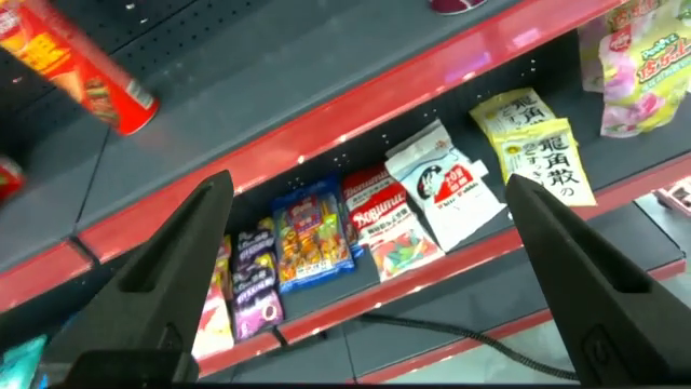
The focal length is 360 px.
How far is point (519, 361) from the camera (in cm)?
89.2
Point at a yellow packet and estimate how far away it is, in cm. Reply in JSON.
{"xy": [514, 109], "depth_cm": 72.0}
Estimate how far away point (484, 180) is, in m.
0.679
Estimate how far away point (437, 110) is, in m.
0.757
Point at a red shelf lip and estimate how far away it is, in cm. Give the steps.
Pixel: (504, 37)
Endpoints: (339, 96), (358, 134)
Size in pixels = sqrt((358 - 339)^2 + (134 - 96)^2) = 42 px
Actual size ≈ 3.9 cm
Distance = focal length * actual size / size in pixels = 360 * 3.9 / 42 = 33.4 cm
